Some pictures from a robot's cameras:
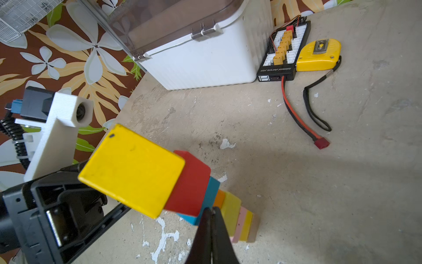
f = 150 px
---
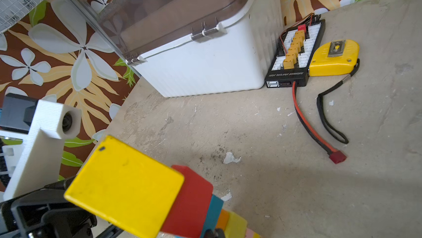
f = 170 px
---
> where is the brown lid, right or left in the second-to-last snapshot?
left
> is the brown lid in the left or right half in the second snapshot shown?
left
